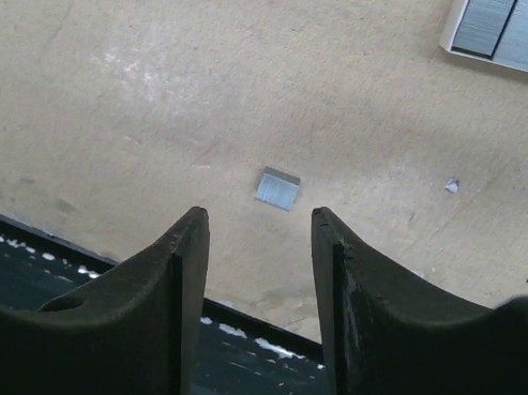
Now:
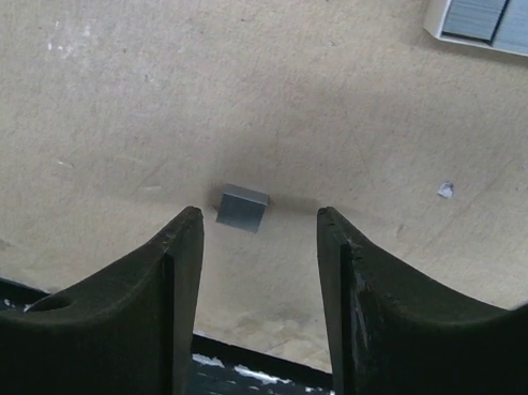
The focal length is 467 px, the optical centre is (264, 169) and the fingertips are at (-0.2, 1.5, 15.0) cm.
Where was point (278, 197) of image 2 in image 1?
[309, 181]
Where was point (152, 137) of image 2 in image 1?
[209, 122]
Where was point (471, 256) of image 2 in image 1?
[472, 248]
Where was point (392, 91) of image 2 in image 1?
[411, 96]
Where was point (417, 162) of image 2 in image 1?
[428, 158]
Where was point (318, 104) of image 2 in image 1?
[349, 103]
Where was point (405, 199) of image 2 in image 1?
[417, 191]
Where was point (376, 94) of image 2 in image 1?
[397, 98]
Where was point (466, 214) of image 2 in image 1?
[469, 208]
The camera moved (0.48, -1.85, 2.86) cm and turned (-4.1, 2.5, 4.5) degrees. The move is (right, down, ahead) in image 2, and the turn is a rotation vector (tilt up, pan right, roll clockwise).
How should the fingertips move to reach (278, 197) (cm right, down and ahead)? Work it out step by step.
Same point in image 1: (309, 181)
Lens distortion: small
Without the rotation = (309, 181) rotated by (4.1, -2.5, -4.5) degrees = (288, 145)
Disparity in y = 145 − 197 = -52 px
Pixels from centre = 145 − 169 = -24 px
Depth = (focal length × move down − pixels from centre × move ahead) / disparity = (467 × (-1.85) − (-24) × 2.86) / (-52) = (-863.95 − (-68.64)) / (-52) = -795.31 / (-52) = 15.3 cm
Right of the camera = (x − centre x) × depth / focal length = (278 − 264) × 15.3 / 467 = 0.5 cm
Down from the camera = (y − centre y) × depth / focal length = (197 − 169) × 15.3 / 467 = 0.9 cm
Offset = (right, down, depth) − fingertips = (0.5, 0.9, 15.3) − (-0.2, 1.5, 15.0) = (0.7, -0.6, 0.3) cm
Is that point where the fingertips would close? maybe
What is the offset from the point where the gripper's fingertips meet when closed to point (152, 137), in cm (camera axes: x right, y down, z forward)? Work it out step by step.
Same point in image 1: (209, 122)
Lens distortion: small
Without the rotation = (209, 122) rotated by (4.1, -2.5, -4.5) degrees = (183, 93)
Disparity in y = 93 − 137 = -44 px
Pixels from centre = 93 − 169 = -76 px
Depth = (focal length × move down − pixels from centre × move ahead) / disparity = (467 × (-1.85) − (-76) × 2.86) / (-44) = (-863.95 − (-217.36)) / (-44) = -646.59 / (-44) = 14.7 cm
Right of the camera = (x − centre x) × depth / focal length = (152 − 264) × 14.7 / 467 = -3.5 cm
Down from the camera = (y − centre y) × depth / focal length = (137 − 169) × 14.7 / 467 = -1.0 cm
Offset = (right, down, depth) − fingertips = (-3.5, -1.0, 14.7) − (-0.2, 1.5, 15.0) = (-3.3, -2.5, -0.3) cm
Is that point where the fingertips would close? no
